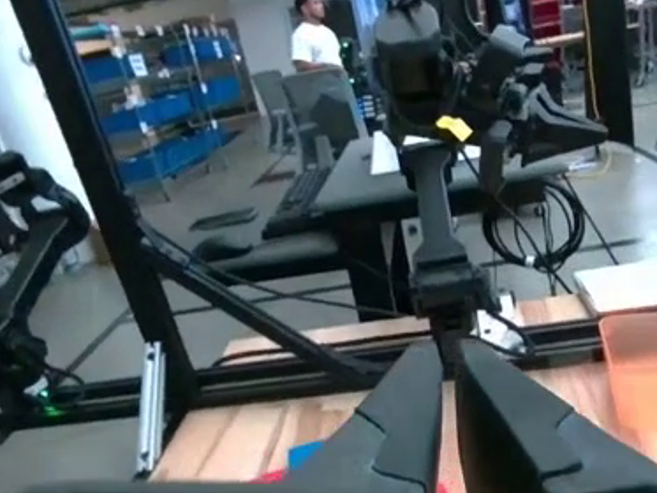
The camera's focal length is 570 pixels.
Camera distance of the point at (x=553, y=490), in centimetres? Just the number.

6.0

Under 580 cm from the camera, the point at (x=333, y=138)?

Yes.

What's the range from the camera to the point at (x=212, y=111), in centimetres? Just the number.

567.1

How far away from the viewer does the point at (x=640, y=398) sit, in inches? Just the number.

20.3

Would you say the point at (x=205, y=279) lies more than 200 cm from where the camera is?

No.

